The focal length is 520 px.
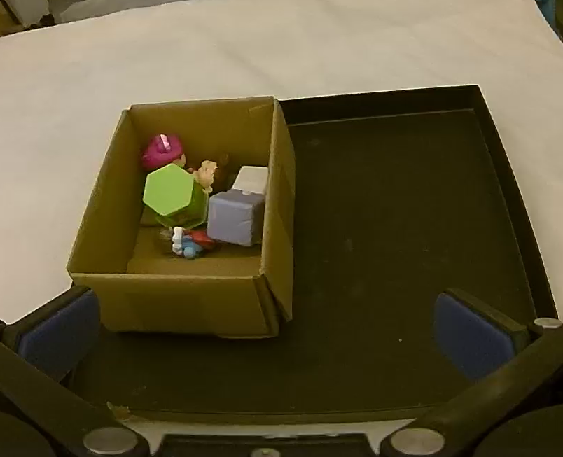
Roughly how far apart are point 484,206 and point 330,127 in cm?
18.2

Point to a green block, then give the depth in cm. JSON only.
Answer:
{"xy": [171, 192], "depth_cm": 43.0}

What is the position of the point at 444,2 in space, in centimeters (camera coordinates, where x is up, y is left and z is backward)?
(32.9, -24.5, -69.6)

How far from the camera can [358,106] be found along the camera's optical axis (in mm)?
528

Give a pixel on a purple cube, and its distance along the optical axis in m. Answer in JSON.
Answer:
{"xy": [237, 216], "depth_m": 0.413}

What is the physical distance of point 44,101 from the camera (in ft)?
2.189

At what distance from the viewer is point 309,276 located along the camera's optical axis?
1.414ft

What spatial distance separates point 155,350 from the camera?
40.4 centimetres

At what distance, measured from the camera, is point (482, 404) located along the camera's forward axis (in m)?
0.066

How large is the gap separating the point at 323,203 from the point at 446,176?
0.121 metres

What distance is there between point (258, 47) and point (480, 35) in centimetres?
30.2

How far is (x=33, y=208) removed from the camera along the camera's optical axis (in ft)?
1.732

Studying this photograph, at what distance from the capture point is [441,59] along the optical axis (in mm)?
604

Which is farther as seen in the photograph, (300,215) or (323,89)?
(323,89)

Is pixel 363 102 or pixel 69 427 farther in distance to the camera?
pixel 363 102

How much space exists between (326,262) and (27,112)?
19.10 inches

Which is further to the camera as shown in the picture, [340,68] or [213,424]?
[340,68]

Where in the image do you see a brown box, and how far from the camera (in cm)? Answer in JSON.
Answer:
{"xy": [181, 302], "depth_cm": 35.2}

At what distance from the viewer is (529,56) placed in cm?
58.1

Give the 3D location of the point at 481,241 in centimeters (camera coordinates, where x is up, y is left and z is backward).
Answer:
(-1.4, -17.2, -42.8)

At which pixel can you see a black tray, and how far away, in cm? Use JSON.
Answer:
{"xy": [398, 264], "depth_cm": 42.7}
